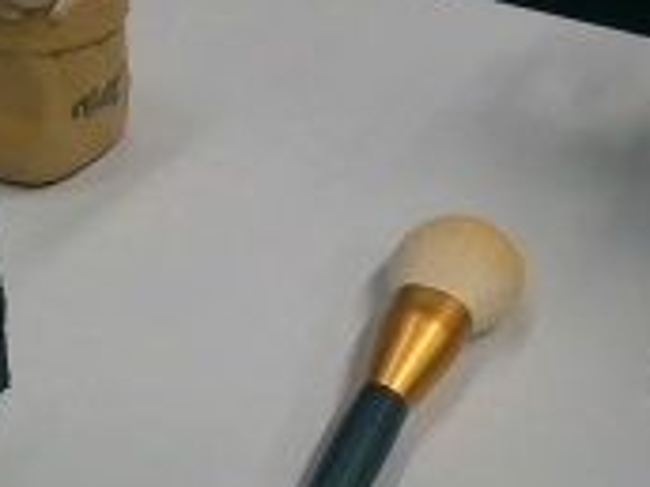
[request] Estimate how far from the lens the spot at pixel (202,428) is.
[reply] Its depth is about 0.253 meters.
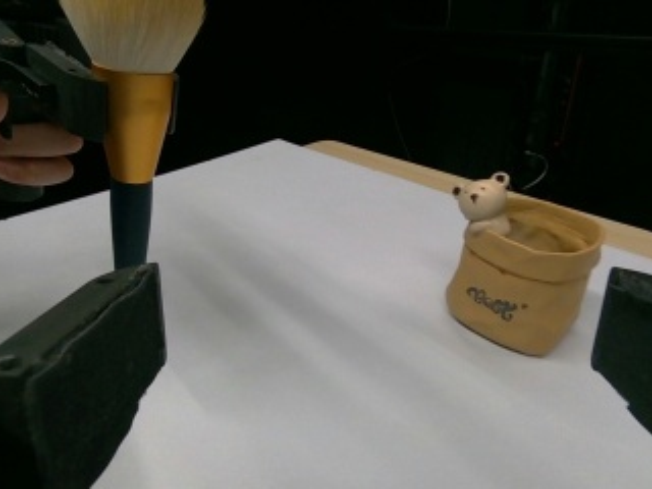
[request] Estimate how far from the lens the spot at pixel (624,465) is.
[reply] Its depth is about 0.209 meters.
